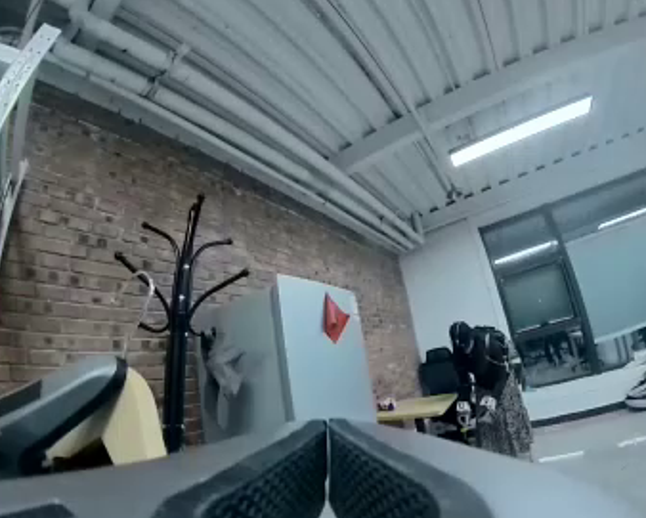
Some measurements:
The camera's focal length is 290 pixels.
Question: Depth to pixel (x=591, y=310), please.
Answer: Around 107.1 inches

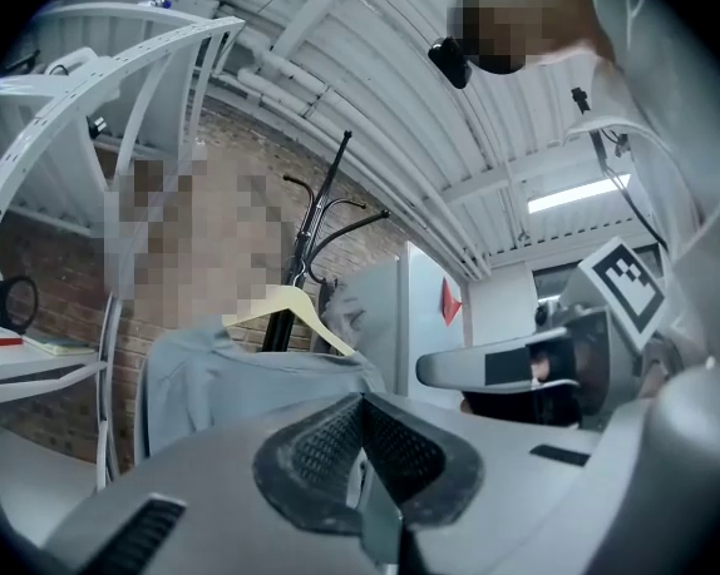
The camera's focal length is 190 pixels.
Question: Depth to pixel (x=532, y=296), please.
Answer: Around 94.2 inches

